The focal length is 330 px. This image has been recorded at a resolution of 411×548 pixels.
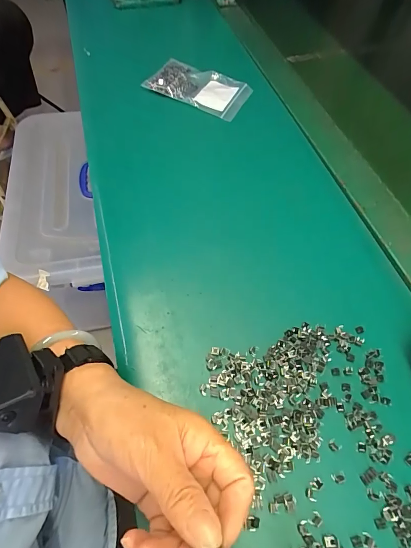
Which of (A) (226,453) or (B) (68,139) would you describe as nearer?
(A) (226,453)

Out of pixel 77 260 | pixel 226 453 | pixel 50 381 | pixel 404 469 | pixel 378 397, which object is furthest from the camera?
pixel 77 260

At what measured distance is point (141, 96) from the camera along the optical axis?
1.713 ft

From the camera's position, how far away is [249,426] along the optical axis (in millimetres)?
264

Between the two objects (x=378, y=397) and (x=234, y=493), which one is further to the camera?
(x=378, y=397)

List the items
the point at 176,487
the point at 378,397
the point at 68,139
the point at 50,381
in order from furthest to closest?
the point at 68,139 → the point at 378,397 → the point at 50,381 → the point at 176,487

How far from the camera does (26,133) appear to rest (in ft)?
3.492

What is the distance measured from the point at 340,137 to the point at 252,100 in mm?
149

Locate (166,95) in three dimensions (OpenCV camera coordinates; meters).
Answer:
(-0.060, -0.276, 0.514)

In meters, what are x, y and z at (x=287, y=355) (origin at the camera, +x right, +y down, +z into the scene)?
(0.074, 0.073, 0.296)

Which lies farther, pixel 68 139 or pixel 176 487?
pixel 68 139

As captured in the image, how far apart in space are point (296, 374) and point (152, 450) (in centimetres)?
14.8

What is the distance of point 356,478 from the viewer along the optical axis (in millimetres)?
251

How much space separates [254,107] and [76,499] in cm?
55.0

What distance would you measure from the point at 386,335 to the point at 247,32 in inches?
25.30

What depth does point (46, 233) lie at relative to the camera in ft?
2.649

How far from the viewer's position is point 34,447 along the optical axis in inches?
9.24

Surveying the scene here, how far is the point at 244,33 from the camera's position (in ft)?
2.177

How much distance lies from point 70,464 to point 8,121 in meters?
1.287

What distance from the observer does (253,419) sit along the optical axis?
0.877 feet

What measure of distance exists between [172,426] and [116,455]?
3.5 cm

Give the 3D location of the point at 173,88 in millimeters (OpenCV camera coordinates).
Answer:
(-49, -284, 510)

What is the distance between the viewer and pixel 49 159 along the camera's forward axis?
106.3 centimetres
